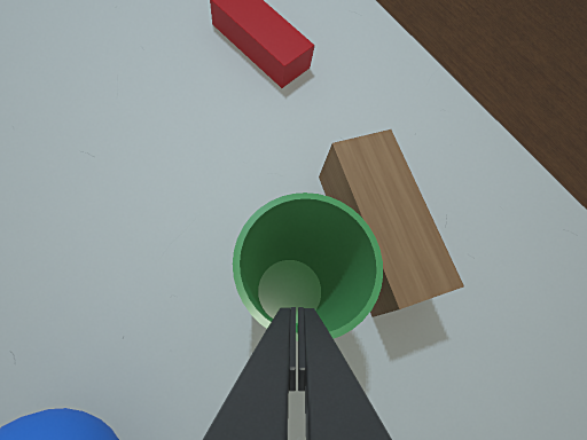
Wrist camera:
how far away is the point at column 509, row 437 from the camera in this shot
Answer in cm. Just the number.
22.4
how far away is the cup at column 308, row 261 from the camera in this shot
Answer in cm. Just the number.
23.5
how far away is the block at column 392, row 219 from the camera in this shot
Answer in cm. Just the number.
21.2
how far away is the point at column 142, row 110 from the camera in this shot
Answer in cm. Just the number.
27.0
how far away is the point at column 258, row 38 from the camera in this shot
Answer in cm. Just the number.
27.3
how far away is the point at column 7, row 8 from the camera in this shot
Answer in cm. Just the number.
28.6
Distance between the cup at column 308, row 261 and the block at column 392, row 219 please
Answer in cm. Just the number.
5.9
